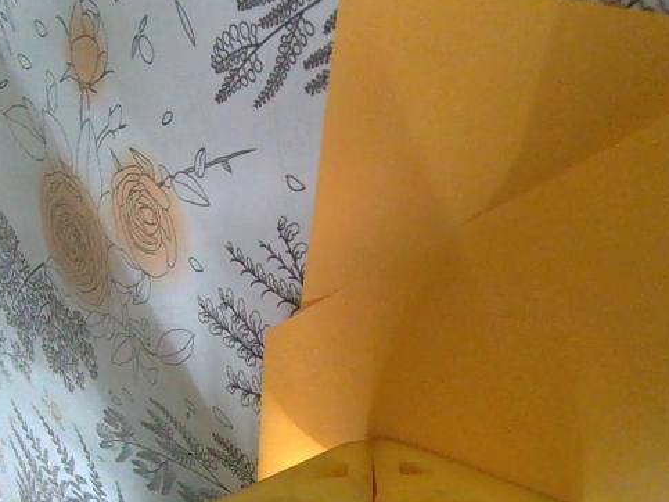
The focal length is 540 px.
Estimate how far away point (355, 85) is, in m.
0.073
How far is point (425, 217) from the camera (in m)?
0.071
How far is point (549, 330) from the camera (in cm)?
6.4
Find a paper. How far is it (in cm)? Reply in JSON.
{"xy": [545, 275], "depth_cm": 6.2}
